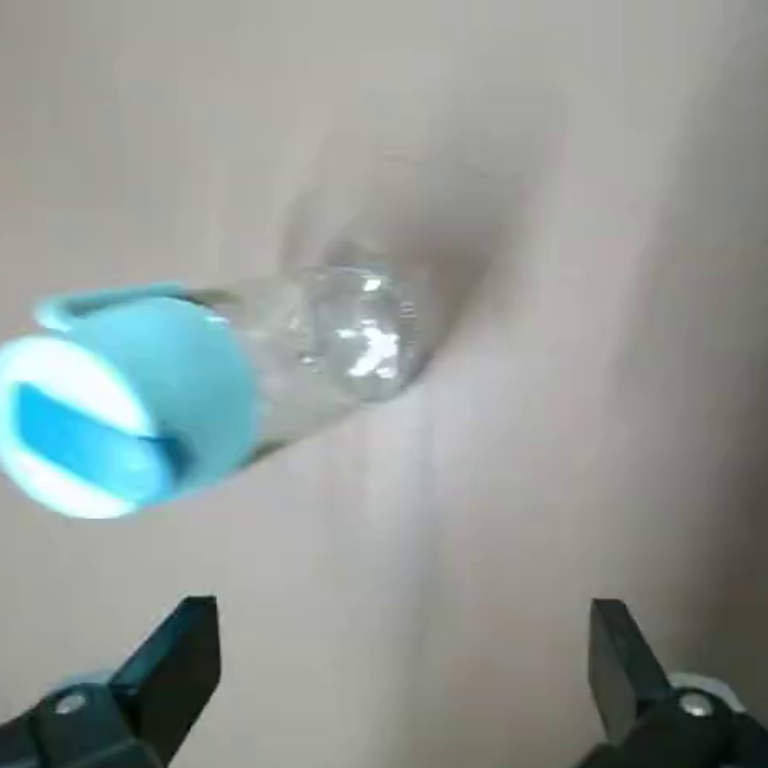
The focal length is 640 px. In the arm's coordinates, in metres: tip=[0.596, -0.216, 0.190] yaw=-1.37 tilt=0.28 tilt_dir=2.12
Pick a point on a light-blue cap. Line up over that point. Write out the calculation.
Light-blue cap: at (102, 402)
Where the gripper would land: (526, 421)
Error right in the image ≈ -0.090 m
Error up in the image ≈ 0.046 m
Image right, in the arm's axes = (cos(yaw), sin(yaw)) = (cos(-1.37), sin(-1.37)) = (0.199, -0.980)
Image up, in the arm's axes = (-sin(yaw), cos(yaw)) = (0.980, 0.199)
Move = error right × image right + error up × image up = -0.090 × (0.199, -0.980) + 0.046 × (0.980, 0.199) = (0.027, 0.097) m
New position = tip + move = (0.596, -0.216) + (0.027, 0.097) = (0.623, -0.119) m
Distance to move = √(0.027² + 0.097²) = 0.101 m
Lined up before the move (within 0.02 m)? 0.101 ≥ 0.02, so no
